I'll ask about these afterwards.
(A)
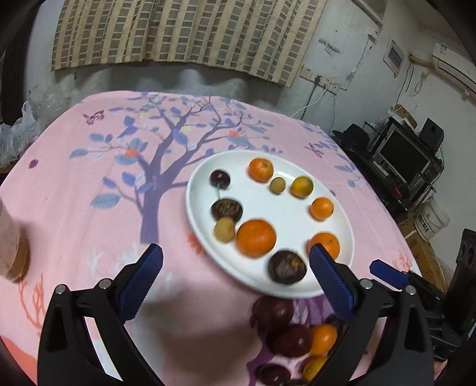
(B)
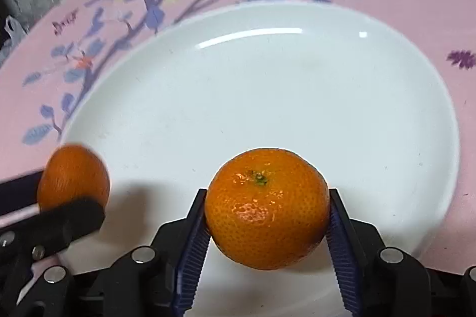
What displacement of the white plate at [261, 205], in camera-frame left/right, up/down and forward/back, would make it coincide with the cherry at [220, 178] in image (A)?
Left 6.0 centimetres / up 3.8 centimetres / back 2.0 centimetres
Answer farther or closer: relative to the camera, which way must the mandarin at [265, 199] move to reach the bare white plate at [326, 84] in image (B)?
Farther
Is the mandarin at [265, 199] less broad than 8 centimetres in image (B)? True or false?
True
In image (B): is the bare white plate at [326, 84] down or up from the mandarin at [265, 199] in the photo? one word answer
Up
